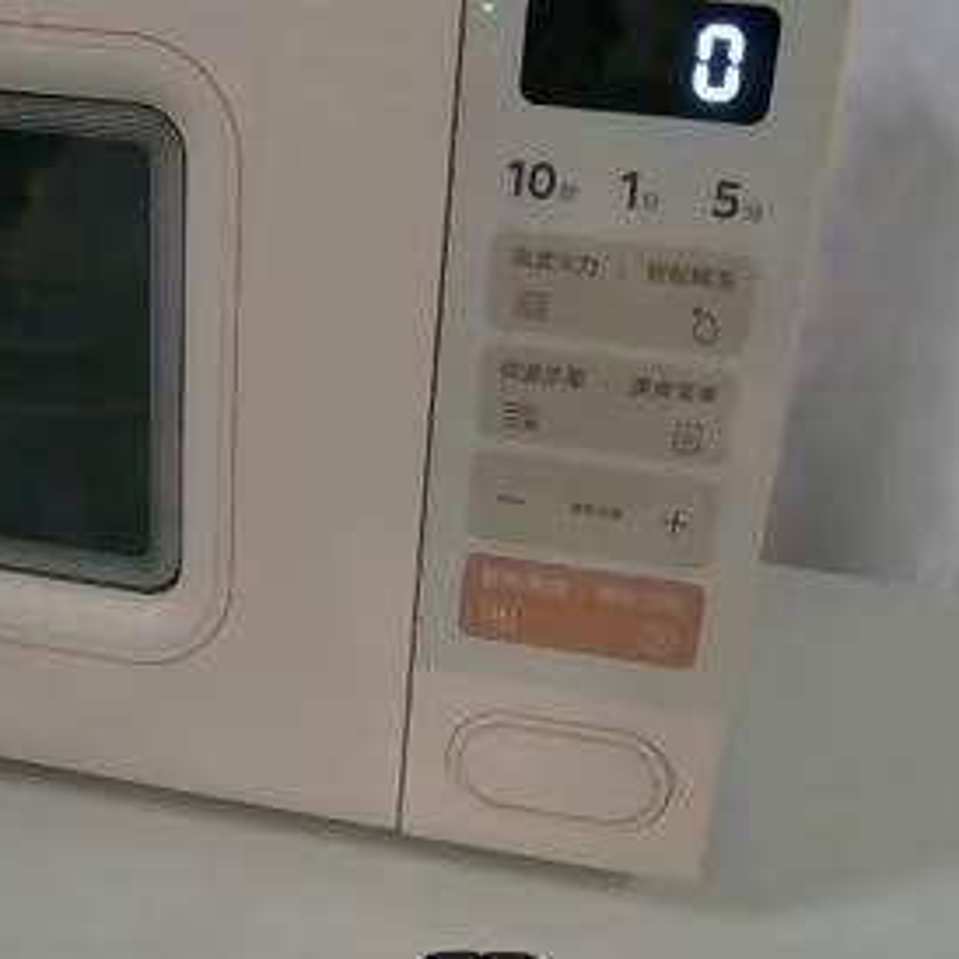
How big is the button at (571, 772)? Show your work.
Real size ≈ 5.8 cm
Edges: (449, 753), (670, 788)
Size in the image = √((670 − 449)² + (788 − 753)²) = 224 px
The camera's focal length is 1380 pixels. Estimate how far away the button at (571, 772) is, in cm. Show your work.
Distance = focal length × real size ÷ size in the image = 1380 × 5.8 ÷ 224 = 35.7 cm
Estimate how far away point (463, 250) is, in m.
0.314
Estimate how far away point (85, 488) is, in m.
0.362
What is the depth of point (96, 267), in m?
0.338
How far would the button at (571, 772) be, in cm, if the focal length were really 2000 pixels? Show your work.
Distance = focal length × real size ÷ size in the image = 2000 × 5.8 ÷ 224 = 51.8 cm
